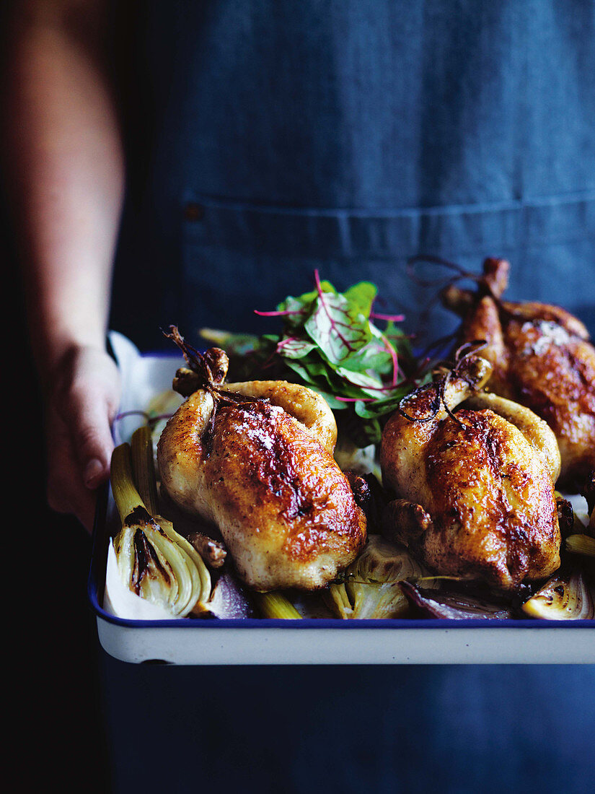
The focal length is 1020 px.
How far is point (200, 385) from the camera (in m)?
0.660
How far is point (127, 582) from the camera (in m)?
0.576
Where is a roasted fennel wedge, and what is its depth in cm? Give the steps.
Pixel: (153, 540)
Edges: (116, 447), (184, 616)
Size in pixels = √((184 − 116)² + (616 − 447)²) = 182 px
Physical size ≈ 10.5 cm
Distance = focal length × physical size ÷ size in pixels = 1020 × 10.5 ÷ 182 = 58.8 cm
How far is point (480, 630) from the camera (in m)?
0.553
